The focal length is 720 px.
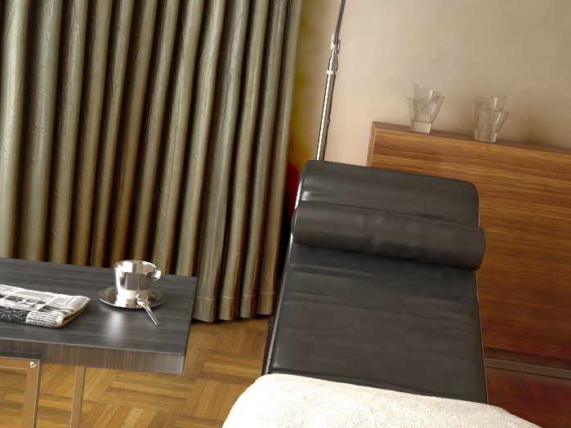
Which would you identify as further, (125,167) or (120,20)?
(125,167)

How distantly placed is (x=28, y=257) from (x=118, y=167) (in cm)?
46

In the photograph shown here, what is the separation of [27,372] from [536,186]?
2.06 meters

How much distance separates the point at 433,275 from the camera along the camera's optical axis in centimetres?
216

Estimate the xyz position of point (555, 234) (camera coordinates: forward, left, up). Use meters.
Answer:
(2.82, -1.06, -0.08)

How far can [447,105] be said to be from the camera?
3.19 m

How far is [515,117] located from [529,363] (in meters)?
1.06

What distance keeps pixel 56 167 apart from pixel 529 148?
1789 mm

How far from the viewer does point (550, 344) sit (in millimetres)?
2911

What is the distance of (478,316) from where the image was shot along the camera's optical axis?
2.06 meters

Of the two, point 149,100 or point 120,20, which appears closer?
point 120,20

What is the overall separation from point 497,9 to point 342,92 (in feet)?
2.53

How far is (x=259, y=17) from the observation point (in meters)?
2.82

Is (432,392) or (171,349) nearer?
(171,349)

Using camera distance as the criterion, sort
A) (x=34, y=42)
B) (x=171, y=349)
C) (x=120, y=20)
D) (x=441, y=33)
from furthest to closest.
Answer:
(x=441, y=33) → (x=120, y=20) → (x=34, y=42) → (x=171, y=349)

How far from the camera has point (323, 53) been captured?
319cm

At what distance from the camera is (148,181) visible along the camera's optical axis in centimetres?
276

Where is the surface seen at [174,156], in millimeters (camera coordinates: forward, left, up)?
(2790, 428, 224)

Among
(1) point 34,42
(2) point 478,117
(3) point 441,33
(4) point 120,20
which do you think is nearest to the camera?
(1) point 34,42

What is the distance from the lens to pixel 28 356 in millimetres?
1404

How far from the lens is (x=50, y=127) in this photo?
2.36 metres

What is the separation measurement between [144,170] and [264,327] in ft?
2.76

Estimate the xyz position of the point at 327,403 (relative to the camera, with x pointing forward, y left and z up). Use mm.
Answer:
(1336, -77, -342)
